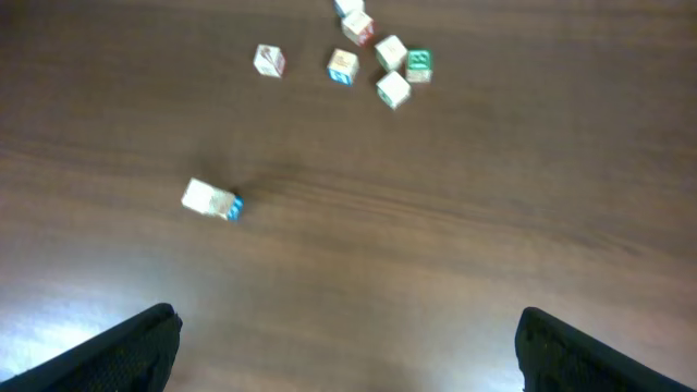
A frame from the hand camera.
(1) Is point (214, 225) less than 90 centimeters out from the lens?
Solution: Yep.
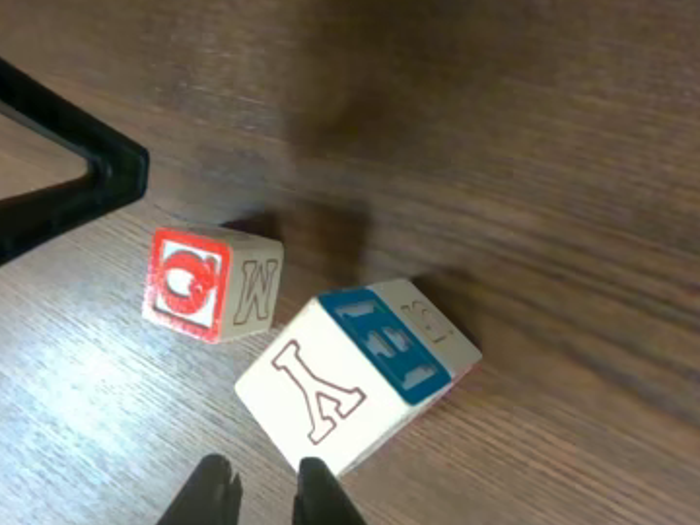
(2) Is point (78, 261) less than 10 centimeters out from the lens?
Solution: Nope.
